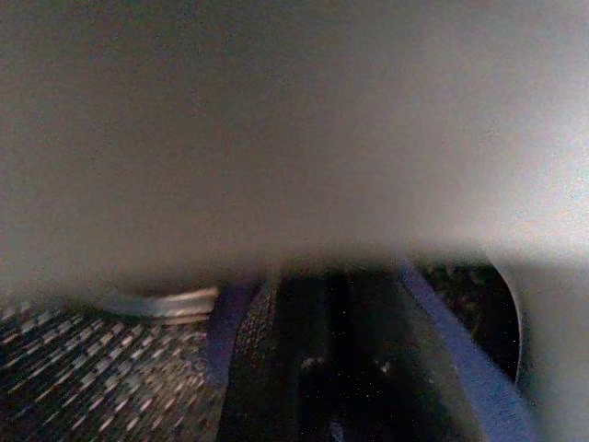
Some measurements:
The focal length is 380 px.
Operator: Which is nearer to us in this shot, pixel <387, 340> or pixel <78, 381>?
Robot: pixel <387, 340>
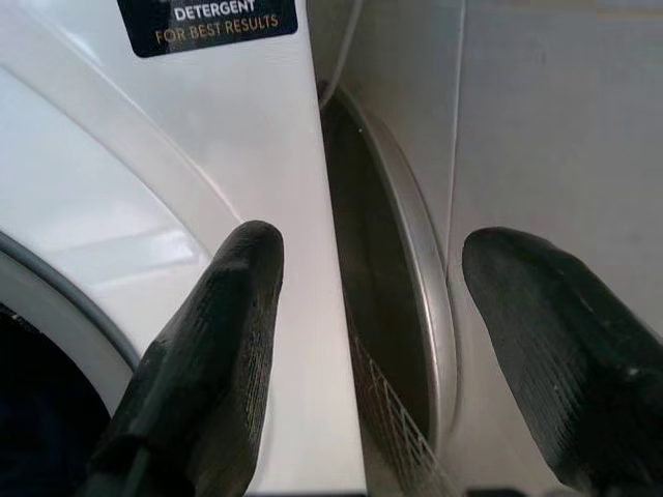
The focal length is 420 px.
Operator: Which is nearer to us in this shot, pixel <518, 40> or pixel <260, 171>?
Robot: pixel <260, 171>
